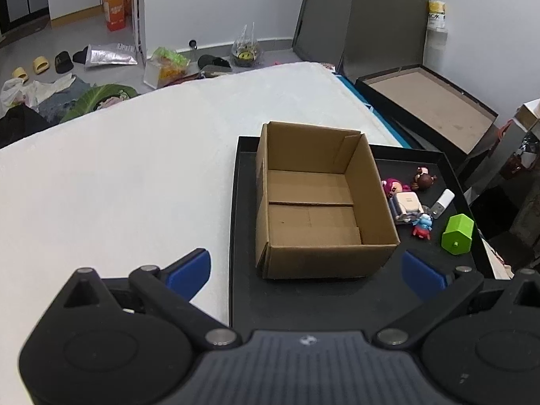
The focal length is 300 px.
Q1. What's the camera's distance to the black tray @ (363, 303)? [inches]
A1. Around 14.9 in.

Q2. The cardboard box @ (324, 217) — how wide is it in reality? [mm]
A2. Around 167 mm.

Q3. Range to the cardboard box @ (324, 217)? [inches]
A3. Around 17.6 in.

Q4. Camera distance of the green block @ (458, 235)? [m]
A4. Around 0.438 m.

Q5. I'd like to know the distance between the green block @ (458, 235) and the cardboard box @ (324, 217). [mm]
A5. Around 227 mm.

